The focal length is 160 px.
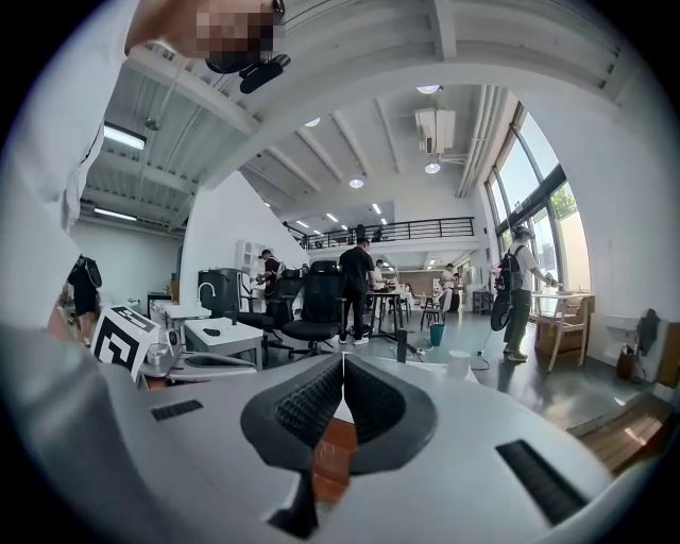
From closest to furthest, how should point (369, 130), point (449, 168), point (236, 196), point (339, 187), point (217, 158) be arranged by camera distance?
point (217, 158), point (236, 196), point (369, 130), point (449, 168), point (339, 187)

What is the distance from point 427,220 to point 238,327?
7.14 meters

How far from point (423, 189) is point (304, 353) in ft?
25.15

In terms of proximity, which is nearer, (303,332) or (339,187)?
(303,332)

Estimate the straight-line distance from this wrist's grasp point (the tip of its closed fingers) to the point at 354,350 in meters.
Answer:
2.23

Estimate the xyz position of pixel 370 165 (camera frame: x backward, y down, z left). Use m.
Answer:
(-6.397, -4.892, -1.245)

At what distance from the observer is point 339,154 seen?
5.95 metres

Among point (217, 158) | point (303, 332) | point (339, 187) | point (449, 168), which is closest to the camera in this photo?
point (303, 332)

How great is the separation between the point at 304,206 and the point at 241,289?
7457mm

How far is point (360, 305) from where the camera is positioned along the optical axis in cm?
229.6

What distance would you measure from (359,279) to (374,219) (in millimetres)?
7810

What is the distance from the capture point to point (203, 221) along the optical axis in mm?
2125

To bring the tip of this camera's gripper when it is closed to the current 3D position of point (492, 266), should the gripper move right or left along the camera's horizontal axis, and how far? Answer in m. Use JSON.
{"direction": "right", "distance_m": 4.794}

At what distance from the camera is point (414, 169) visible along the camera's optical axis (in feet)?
20.16

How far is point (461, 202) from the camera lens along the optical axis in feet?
18.16

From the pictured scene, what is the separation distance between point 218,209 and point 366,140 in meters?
5.66

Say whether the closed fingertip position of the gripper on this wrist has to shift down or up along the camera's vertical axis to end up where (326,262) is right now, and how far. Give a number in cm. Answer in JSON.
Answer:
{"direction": "up", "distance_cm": 18.3}

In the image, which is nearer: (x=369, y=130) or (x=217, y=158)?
(x=217, y=158)

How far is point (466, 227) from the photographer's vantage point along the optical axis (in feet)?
17.77

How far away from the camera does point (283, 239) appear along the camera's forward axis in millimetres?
4833

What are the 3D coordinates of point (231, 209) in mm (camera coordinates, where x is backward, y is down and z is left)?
(-3181, -1494, 2623)

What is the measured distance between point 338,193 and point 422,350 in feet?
26.25

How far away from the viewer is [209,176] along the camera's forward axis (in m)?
1.82

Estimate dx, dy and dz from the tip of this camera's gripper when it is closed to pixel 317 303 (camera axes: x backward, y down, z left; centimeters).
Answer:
(-176.6, 30.5, 29.7)

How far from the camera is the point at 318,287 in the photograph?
192.7 centimetres

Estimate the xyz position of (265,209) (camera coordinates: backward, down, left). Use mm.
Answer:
(-4215, -1845, 2254)

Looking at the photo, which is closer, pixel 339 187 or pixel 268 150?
pixel 268 150
